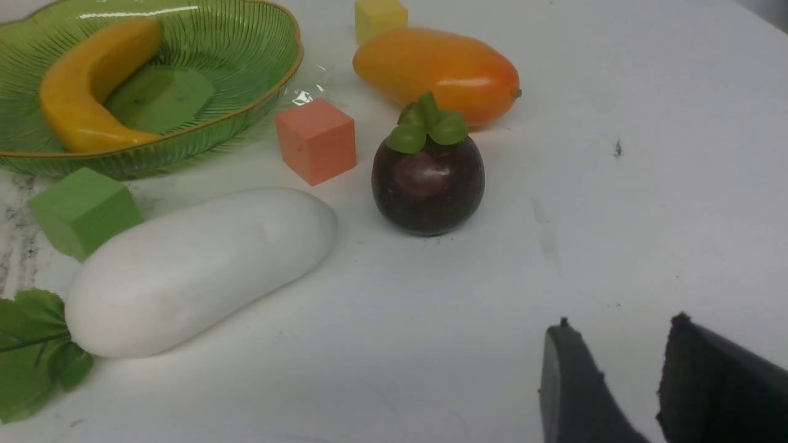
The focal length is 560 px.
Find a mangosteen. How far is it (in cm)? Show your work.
Position in the image: (427, 184)
Endpoints: (396, 225), (465, 120)
Size in the image = sqrt((465 - 396)**2 + (225 - 120)**2) = 126 px
True size ~ 6.7 cm
Distance = focal length * true size / size in the image = 560 * 6.7 / 126 = 29.8 cm
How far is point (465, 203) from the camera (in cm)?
29.9
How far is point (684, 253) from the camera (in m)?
0.311
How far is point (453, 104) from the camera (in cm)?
36.6
